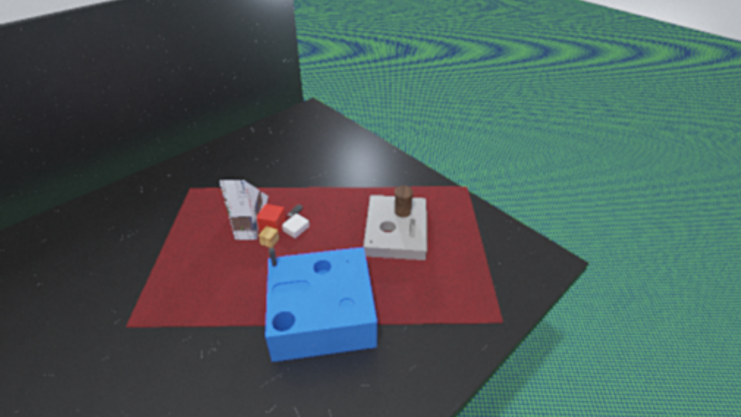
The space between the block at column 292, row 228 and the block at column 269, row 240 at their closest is 22 mm.
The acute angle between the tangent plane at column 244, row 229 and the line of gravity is 0°.
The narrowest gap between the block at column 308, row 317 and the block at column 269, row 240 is 93 mm.
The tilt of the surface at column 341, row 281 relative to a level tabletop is 0°.
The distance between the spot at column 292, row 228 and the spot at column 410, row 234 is 251 mm.
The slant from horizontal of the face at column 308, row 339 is 90°.
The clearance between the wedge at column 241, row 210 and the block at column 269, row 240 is 17 mm.
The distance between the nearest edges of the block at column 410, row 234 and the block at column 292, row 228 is 129 mm.
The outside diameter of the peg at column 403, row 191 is 39 mm.
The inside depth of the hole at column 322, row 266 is 30 mm.
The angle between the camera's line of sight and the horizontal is 43°.
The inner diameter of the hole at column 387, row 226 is 36 mm.
